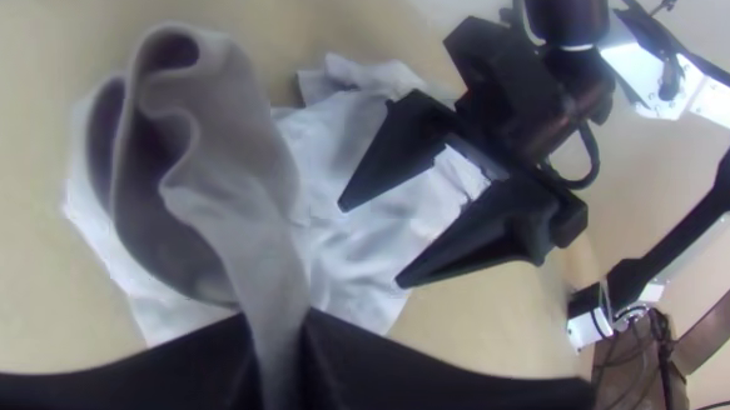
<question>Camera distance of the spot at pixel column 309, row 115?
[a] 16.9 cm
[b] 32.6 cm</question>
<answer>b</answer>
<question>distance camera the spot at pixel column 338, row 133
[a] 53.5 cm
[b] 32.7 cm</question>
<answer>b</answer>
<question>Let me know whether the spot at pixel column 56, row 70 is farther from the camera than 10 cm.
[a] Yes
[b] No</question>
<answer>a</answer>
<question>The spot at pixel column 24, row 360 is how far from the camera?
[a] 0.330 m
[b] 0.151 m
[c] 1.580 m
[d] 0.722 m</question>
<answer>b</answer>
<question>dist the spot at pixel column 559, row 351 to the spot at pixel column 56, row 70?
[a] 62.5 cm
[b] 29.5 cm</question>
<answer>a</answer>
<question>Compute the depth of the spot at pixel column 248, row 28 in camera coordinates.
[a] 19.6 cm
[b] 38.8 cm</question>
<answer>b</answer>
